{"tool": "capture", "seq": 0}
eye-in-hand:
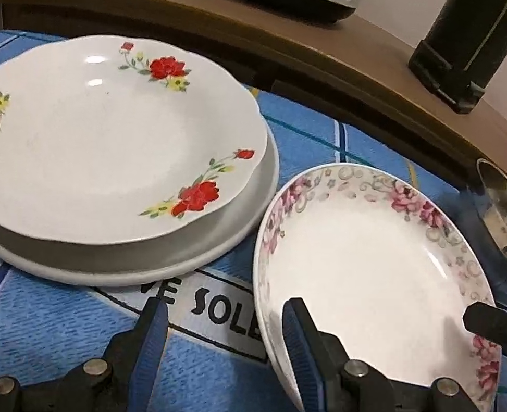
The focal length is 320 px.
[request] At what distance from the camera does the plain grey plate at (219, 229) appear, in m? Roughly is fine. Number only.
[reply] 0.15
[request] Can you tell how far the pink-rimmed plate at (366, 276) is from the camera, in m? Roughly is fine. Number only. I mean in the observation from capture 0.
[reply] 0.17
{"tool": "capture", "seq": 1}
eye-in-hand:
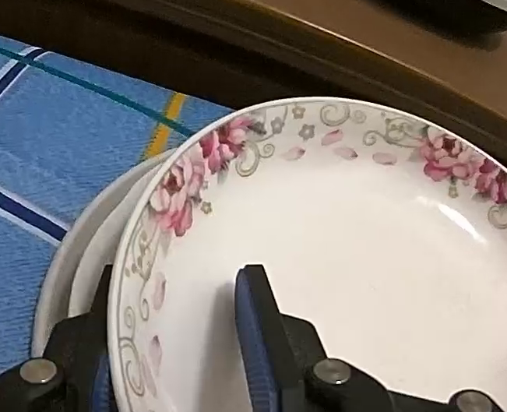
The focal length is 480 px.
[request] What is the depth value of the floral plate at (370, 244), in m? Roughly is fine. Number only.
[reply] 0.17
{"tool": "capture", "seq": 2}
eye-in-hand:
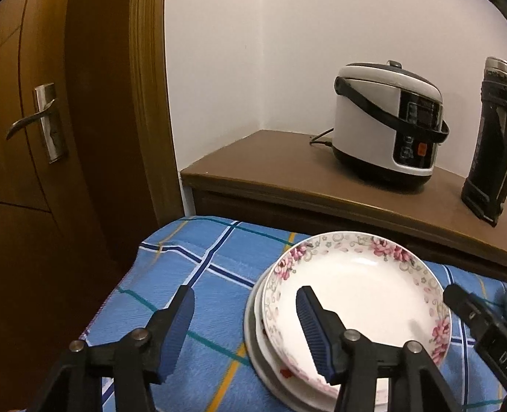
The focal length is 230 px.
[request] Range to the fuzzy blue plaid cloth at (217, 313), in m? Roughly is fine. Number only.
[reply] 0.19
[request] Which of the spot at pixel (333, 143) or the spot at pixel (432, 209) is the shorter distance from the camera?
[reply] spot at pixel (432, 209)
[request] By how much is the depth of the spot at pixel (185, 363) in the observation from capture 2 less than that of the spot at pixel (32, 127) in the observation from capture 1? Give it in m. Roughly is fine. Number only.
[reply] 0.04
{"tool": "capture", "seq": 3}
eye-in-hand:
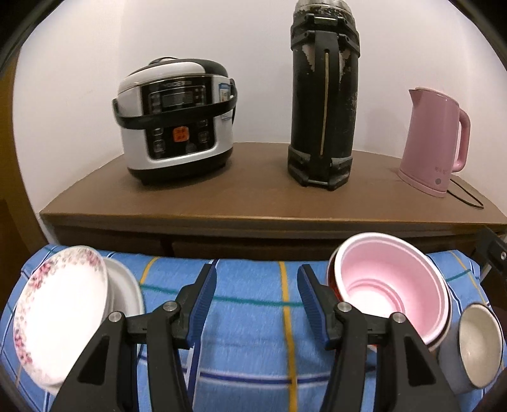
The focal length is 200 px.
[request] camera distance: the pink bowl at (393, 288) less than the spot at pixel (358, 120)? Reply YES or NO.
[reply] YES
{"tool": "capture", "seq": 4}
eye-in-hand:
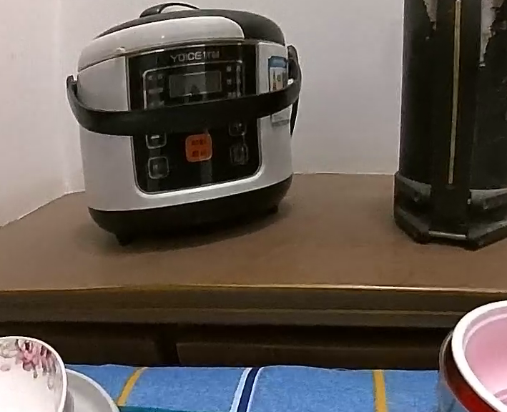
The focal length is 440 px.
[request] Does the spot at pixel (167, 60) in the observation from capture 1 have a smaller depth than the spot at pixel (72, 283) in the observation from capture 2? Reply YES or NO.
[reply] YES
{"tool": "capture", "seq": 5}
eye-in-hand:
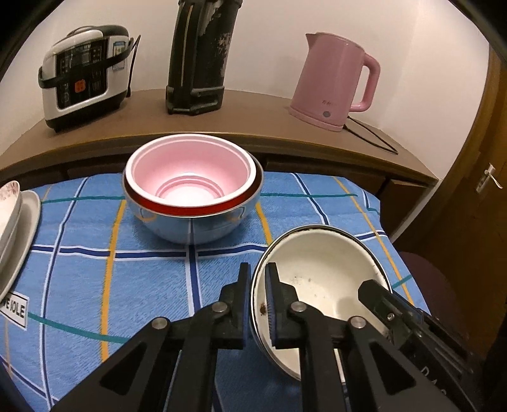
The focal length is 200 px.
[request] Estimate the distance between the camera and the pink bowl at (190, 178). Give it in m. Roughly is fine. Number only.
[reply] 0.21
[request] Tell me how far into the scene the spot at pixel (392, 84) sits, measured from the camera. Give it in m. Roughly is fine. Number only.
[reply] 0.55
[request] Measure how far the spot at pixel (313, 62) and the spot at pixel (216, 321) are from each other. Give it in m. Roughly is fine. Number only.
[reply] 0.47
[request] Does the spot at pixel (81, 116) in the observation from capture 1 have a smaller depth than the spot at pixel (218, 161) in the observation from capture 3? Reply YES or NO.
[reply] YES
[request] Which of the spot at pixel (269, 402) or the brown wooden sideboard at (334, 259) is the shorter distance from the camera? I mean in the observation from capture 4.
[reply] spot at pixel (269, 402)
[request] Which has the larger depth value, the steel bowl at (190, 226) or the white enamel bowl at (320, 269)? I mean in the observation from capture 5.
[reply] white enamel bowl
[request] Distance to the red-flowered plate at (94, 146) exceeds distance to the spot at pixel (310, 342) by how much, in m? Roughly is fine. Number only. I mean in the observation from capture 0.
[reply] 0.07
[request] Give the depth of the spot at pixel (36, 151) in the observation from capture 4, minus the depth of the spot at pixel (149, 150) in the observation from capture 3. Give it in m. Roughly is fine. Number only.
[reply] 0.43
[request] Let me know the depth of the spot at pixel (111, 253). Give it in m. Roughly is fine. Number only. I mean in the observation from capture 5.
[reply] 0.14
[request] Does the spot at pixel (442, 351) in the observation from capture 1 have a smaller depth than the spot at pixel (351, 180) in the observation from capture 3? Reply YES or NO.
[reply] YES
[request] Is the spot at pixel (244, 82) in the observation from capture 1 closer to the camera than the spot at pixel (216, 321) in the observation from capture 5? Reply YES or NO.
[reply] NO
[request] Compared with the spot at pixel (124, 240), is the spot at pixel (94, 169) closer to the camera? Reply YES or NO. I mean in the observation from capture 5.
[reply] NO
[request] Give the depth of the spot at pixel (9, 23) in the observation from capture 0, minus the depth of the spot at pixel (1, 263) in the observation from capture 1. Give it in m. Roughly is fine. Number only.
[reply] 0.12
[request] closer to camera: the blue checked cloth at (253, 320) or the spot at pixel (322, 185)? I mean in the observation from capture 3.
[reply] blue checked cloth at (253, 320)
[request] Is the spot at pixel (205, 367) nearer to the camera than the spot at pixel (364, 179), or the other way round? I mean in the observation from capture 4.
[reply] spot at pixel (205, 367)
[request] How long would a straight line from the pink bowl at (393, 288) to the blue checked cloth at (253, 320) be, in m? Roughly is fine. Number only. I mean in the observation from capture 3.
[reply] 0.15
